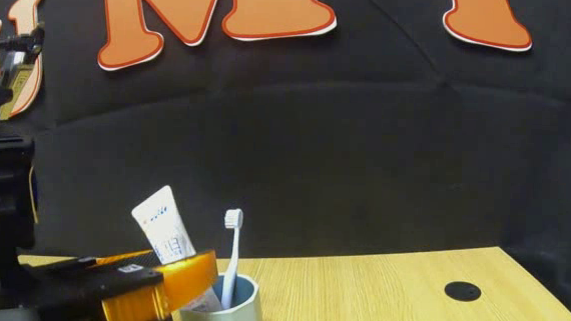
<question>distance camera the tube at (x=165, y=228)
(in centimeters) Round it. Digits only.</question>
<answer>25</answer>
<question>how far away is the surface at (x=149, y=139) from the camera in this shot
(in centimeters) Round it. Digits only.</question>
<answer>46</answer>
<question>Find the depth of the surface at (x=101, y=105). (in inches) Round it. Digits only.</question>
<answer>18</answer>
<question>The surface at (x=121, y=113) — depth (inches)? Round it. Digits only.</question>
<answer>18</answer>
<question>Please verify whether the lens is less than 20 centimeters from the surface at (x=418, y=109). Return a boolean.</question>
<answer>False</answer>
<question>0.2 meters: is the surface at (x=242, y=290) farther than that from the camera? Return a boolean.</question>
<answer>True</answer>
